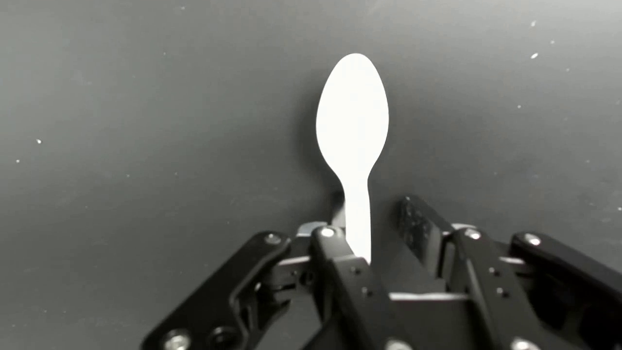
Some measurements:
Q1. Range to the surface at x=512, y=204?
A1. approximately 17.3 cm

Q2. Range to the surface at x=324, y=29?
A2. approximately 15.6 cm

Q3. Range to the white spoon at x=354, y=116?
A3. approximately 15.9 cm

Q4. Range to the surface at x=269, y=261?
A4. approximately 11.0 cm

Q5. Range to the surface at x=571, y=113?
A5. approximately 16.2 cm

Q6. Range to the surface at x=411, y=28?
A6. approximately 15.5 cm

